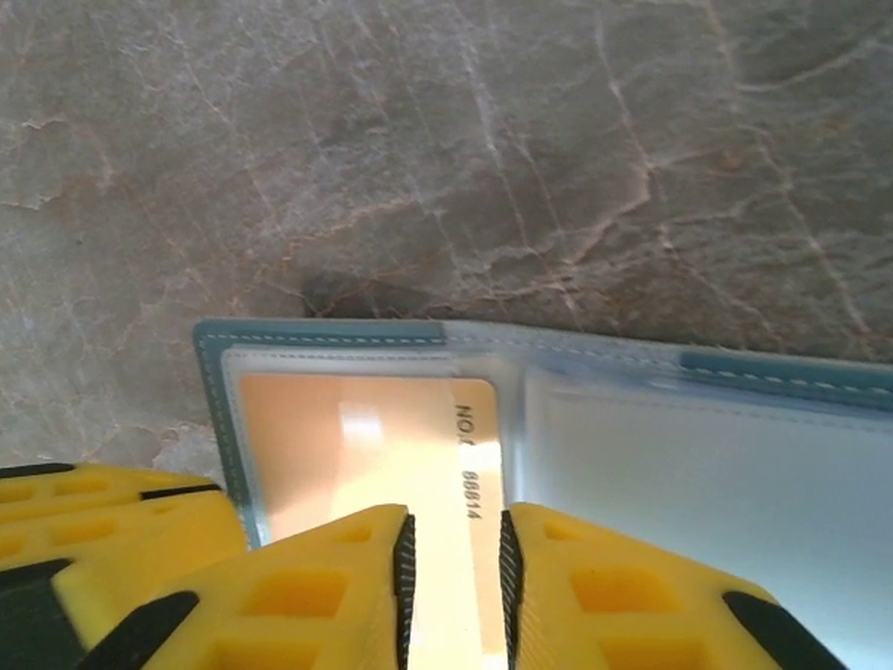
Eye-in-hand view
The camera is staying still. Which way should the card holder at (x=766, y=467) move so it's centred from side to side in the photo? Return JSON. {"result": "left"}
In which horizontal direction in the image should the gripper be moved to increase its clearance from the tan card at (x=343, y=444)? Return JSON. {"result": "right"}
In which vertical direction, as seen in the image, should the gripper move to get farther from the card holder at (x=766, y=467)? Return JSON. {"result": "down"}
